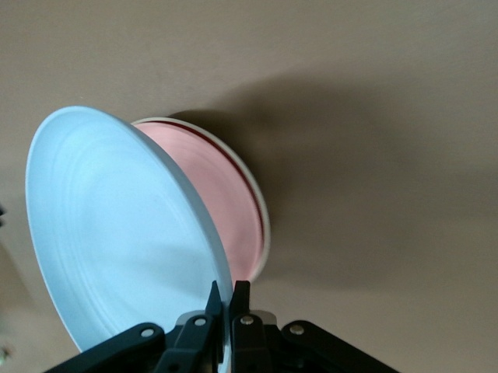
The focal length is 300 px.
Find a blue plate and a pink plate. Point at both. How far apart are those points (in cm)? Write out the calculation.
Blue plate: at (130, 254), depth ≈ 21.4 cm
Pink plate: at (227, 188), depth ≈ 26.5 cm
Offset across the image ≈ 8.1 cm
Depth offset = 26.5 - 21.4 = 5.1 cm
Total distance = √(offset across the image² + depth offset²) = √(8.1² + 5.1²) = 9.6 cm
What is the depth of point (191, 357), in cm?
8.9
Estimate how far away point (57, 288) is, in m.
0.236
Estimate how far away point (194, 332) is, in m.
0.110
